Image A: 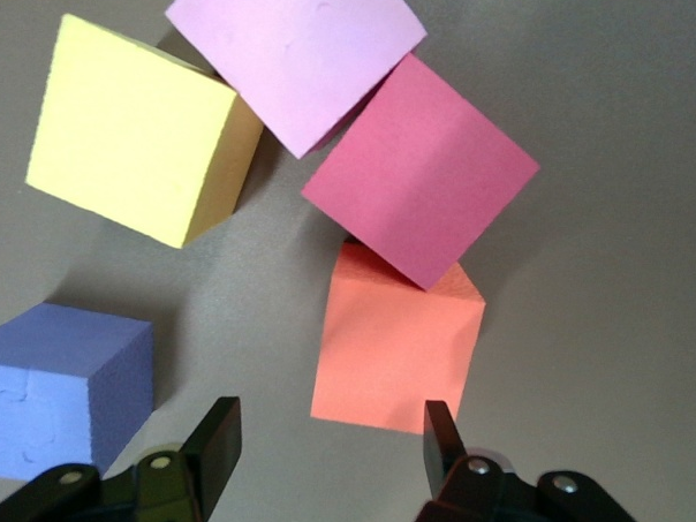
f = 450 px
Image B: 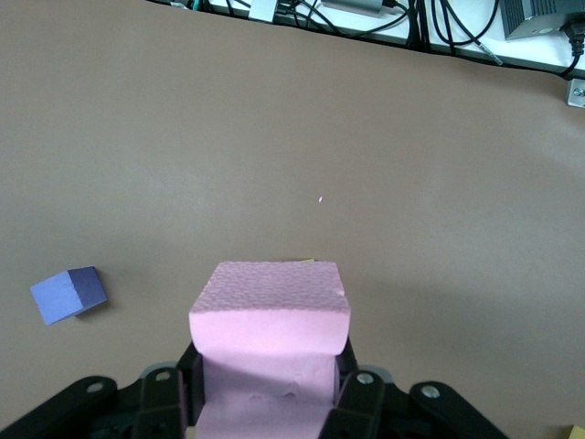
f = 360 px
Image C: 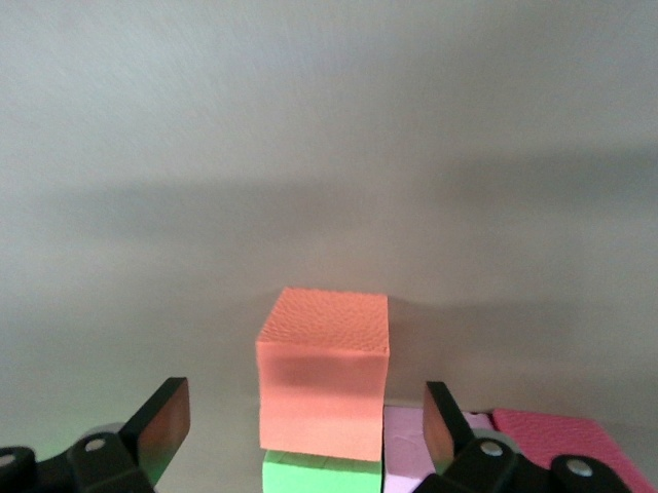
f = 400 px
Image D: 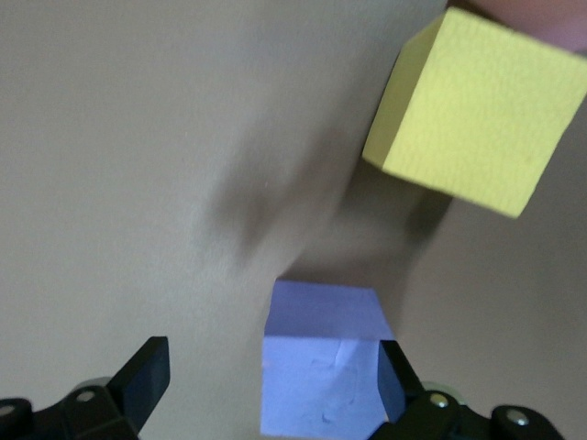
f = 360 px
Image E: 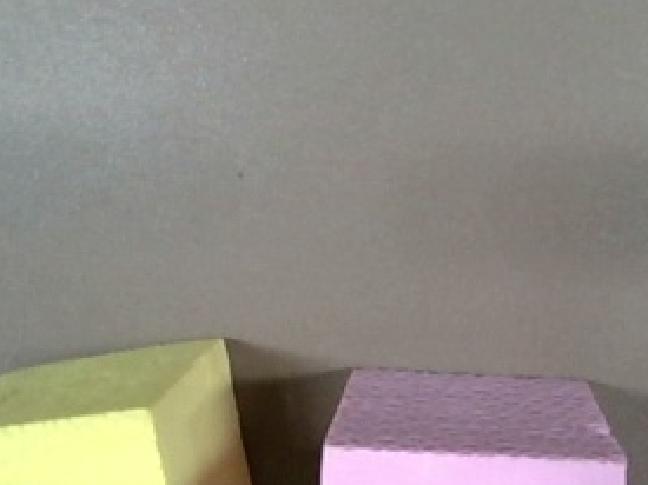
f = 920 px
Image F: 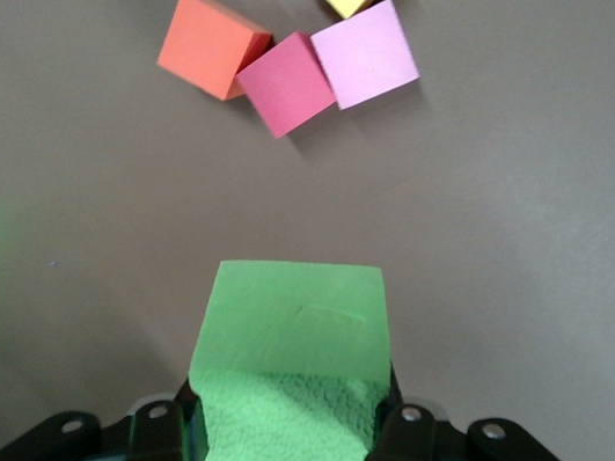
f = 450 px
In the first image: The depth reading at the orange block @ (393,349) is 7 inches.
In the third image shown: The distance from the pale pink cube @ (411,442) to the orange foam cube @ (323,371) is 3 inches.
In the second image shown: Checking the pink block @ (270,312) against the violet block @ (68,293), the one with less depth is the pink block.
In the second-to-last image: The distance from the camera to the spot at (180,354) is 9 inches.
